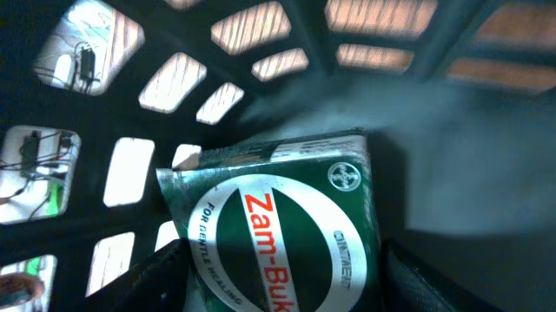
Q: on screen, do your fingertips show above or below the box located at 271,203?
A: below
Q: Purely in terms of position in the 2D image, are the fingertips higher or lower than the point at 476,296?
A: higher
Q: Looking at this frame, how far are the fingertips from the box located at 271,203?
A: approximately 0.028 m
